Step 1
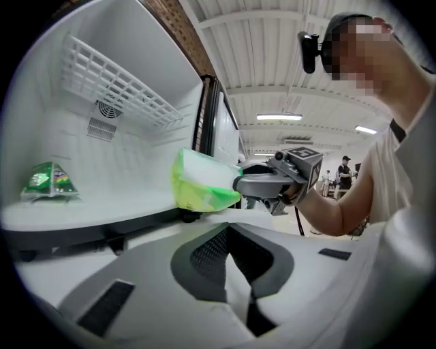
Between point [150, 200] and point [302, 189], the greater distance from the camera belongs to point [150, 200].
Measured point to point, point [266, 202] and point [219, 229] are 142 mm apart.
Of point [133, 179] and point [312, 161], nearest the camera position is point [312, 161].
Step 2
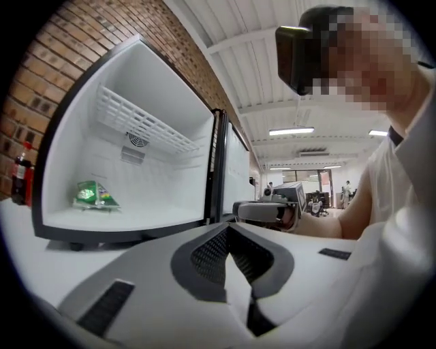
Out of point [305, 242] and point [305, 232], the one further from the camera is point [305, 232].
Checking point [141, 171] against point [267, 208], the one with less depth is point [267, 208].
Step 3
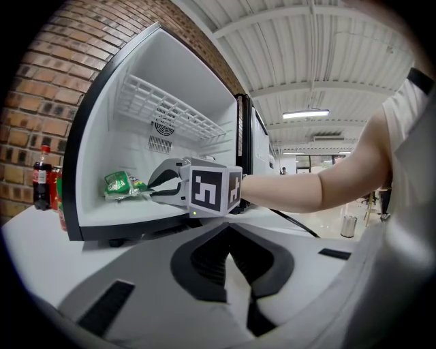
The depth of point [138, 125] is 241 mm.
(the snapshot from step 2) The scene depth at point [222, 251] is 87 mm.
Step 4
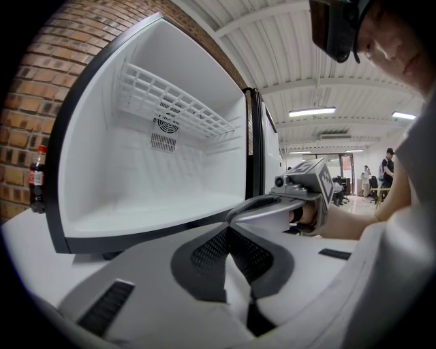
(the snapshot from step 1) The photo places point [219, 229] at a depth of 91 mm.
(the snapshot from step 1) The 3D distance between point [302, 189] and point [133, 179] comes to 417 mm.
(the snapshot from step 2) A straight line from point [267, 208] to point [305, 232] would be 184 mm long.
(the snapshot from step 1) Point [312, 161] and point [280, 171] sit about 59 mm from each other.
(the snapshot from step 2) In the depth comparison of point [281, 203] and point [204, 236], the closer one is point [204, 236].
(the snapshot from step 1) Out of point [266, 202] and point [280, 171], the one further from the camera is point [266, 202].
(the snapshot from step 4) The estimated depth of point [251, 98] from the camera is 330 mm.
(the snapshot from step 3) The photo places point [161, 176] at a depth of 193 mm.
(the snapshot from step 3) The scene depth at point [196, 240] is 70 mm.
